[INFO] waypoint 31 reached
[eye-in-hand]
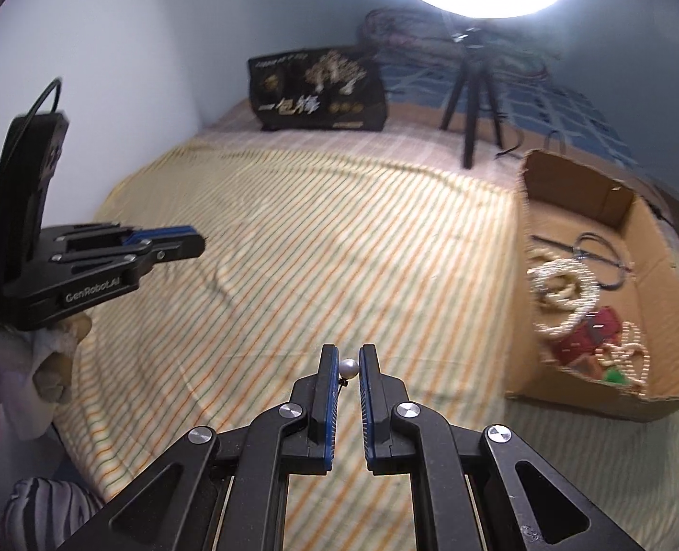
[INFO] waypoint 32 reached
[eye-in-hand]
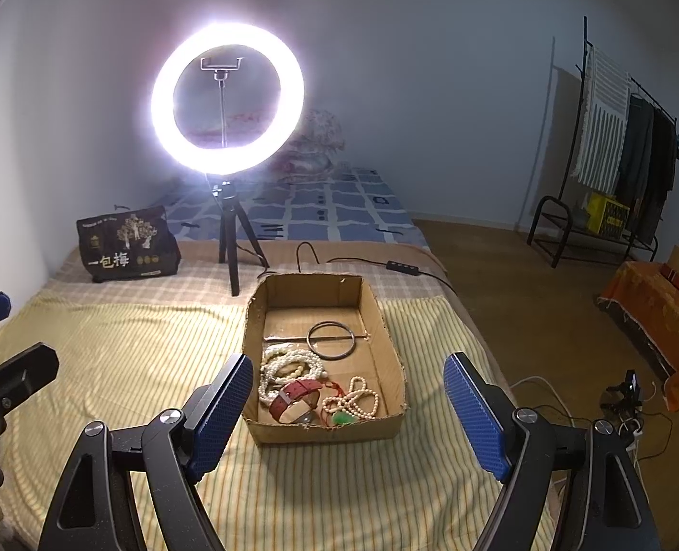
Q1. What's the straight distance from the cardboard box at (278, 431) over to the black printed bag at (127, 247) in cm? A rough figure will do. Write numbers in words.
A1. fifty centimetres

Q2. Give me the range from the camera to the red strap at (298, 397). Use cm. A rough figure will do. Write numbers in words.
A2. twenty-eight centimetres

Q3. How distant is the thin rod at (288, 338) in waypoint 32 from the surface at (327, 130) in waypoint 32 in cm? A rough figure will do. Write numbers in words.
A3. ninety-seven centimetres

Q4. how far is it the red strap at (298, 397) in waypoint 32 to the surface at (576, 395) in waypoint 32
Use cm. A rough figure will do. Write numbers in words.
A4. ninety-five centimetres

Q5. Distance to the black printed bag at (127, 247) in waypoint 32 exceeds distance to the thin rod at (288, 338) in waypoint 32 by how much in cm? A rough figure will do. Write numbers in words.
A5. eight centimetres

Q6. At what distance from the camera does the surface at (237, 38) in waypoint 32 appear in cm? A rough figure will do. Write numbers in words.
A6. thirty-two centimetres

